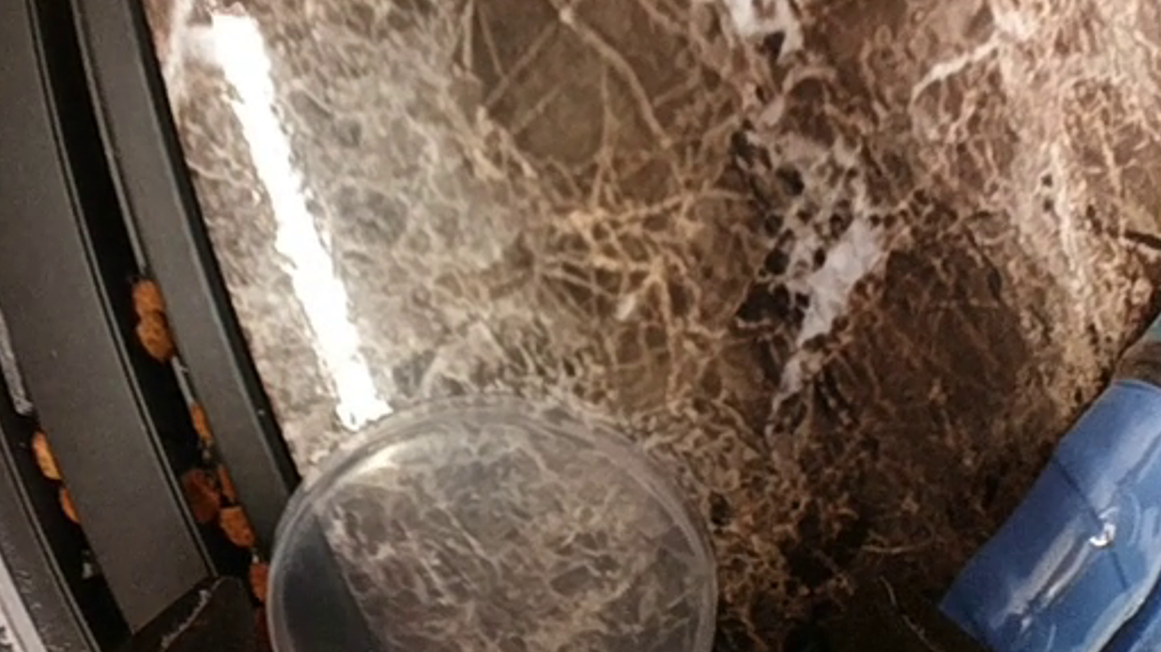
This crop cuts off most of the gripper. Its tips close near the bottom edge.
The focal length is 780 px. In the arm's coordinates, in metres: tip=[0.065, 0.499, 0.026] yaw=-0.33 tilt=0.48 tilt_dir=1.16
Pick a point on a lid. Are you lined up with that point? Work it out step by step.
Lid: at (494, 573)
Where the gripper would land: (547, 597)
Offset right in the picture: about -0.008 m
Offset up in the picture: about 0.004 m
Picture right, in the arm's axes = (cos(yaw), sin(yaw)) = (cos(-0.33), sin(-0.33)) = (0.946, -0.324)
Picture up, in the arm's axes = (-sin(yaw), cos(yaw)) = (0.324, 0.946)
Move = offset right * picture right + offset up * picture up = -0.008 * (0.946, -0.324) + 0.004 * (0.324, 0.946) = (-0.006, 0.006) m
Goal = tip + move = (0.065, 0.499) + (-0.006, 0.006) = (0.059, 0.505) m
Length of the move = sqrt((-0.006)^2 + 0.006^2) = 0.008 m
Lined up (within 0.02 m)? 0.008 < 0.02, so yes
